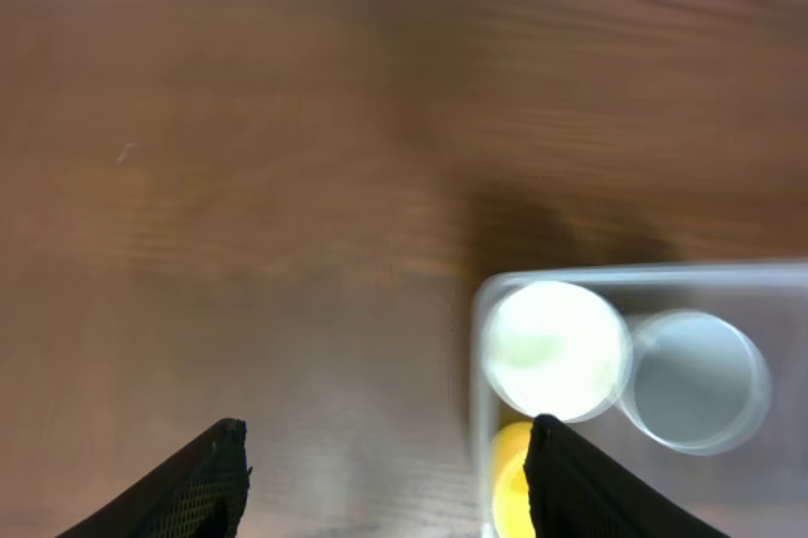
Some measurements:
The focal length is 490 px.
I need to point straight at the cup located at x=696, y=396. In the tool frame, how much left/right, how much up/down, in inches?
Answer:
7.6 inches to the right; 4.8 inches down.
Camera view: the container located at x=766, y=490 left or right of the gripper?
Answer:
Right.
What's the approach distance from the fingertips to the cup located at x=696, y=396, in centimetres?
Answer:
Roughly 15.5 centimetres.
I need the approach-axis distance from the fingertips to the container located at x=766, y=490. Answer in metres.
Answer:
Roughly 0.175 metres.
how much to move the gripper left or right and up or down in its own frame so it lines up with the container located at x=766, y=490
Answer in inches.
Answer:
11.3 inches to the right; 9.0 inches down.
